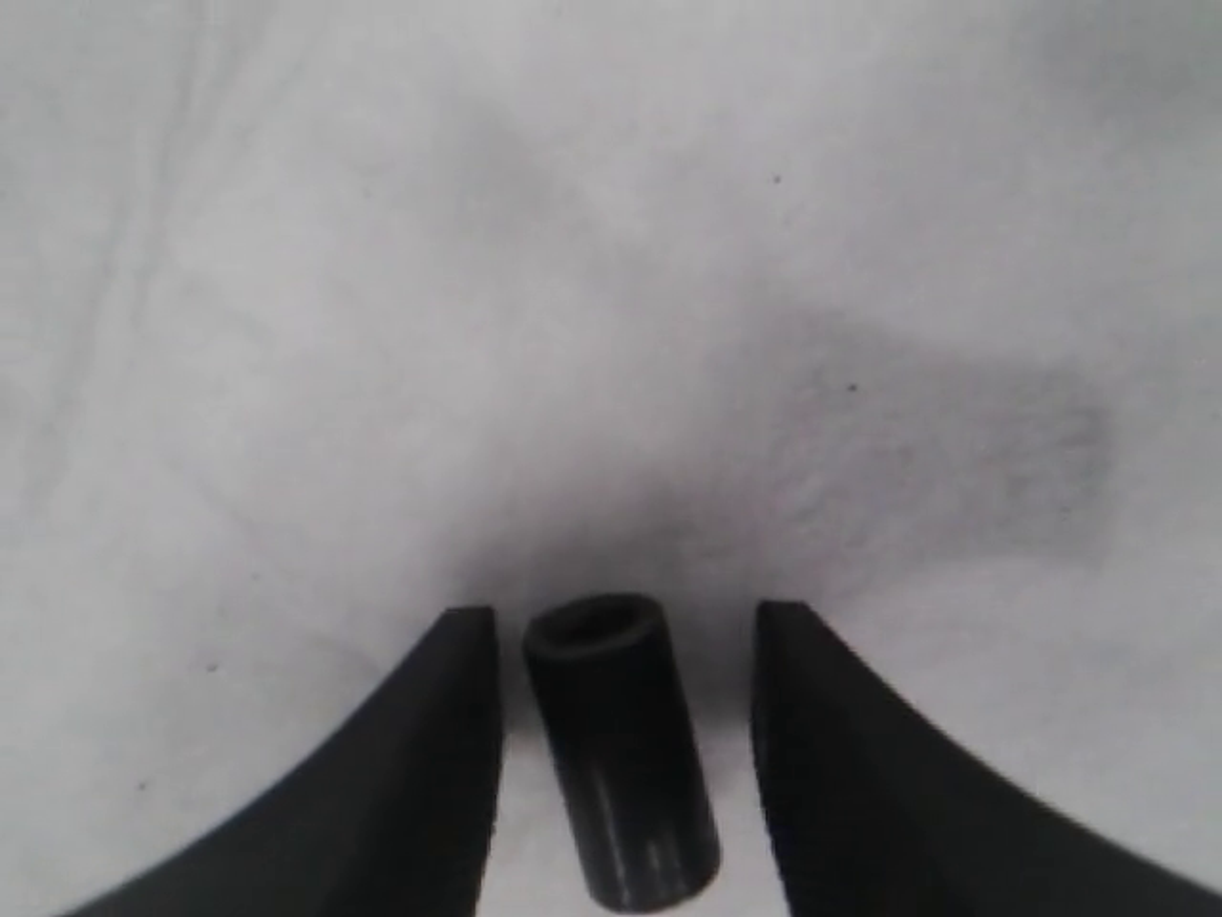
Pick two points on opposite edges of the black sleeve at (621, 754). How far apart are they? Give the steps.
Actual size: about 1.6 cm
Edges: (559, 771), (691, 735)
Size in the image = sqrt((691 - 559)^2 + (771 - 735)^2) = 137 px
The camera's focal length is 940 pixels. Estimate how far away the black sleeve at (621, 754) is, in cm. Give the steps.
Depth = focal length * actual size / size in the image = 940 * 1.6 / 137 = 11.0 cm
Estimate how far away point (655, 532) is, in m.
0.121
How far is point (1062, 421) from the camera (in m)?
0.122
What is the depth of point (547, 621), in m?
0.118
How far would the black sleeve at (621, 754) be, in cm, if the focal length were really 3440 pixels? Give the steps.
Depth = focal length * actual size / size in the image = 3440 * 1.6 / 137 = 40.2 cm
